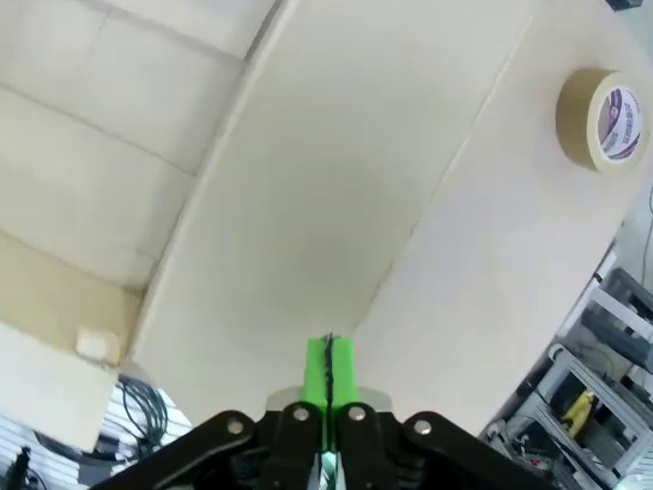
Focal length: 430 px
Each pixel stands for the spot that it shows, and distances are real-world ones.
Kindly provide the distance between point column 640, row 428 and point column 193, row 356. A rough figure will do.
Approximately 1.83 m.
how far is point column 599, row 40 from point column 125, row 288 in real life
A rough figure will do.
Approximately 0.55 m.
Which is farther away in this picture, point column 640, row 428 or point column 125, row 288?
Point column 640, row 428.
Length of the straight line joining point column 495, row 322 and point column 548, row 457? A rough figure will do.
Approximately 2.14 m.
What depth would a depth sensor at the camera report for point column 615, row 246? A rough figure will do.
Approximately 1.73 m.
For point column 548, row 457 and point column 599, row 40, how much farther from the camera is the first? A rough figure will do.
Approximately 1.61 m.
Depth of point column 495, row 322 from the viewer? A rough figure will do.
Approximately 0.47 m.
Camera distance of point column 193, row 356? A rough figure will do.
Approximately 0.25 m.
